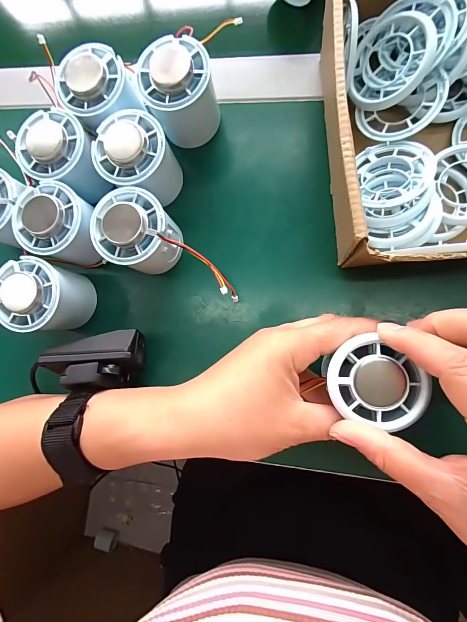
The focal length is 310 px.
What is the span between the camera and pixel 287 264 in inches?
10.00

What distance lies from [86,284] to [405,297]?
25.6cm

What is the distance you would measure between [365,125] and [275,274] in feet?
0.425

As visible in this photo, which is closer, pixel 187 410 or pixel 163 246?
pixel 187 410

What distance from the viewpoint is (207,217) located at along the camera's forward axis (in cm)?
26.3

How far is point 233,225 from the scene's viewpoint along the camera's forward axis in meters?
0.262

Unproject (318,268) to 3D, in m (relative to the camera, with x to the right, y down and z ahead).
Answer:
(0.069, -0.034, 0.248)

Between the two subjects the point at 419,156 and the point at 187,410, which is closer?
the point at 187,410

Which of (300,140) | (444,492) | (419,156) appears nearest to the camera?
(444,492)

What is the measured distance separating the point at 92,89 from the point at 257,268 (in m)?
0.178

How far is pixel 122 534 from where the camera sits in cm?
94.9

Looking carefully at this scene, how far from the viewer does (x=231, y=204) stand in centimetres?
26.5

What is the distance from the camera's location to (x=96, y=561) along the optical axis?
0.896 meters

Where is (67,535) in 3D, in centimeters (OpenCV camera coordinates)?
(-44.3, 59.8, 82.0)

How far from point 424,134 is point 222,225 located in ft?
0.562

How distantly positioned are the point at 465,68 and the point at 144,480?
113.9cm

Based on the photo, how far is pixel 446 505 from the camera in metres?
0.151

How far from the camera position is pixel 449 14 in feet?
0.644

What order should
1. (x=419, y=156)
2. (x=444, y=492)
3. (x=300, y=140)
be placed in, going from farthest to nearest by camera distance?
(x=300, y=140) > (x=419, y=156) > (x=444, y=492)

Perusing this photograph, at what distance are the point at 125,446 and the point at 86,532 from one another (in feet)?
3.490

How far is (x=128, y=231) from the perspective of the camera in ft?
0.687

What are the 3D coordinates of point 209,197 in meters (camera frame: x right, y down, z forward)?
(-0.020, -0.098, 0.266)

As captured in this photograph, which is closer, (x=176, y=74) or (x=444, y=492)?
(x=444, y=492)
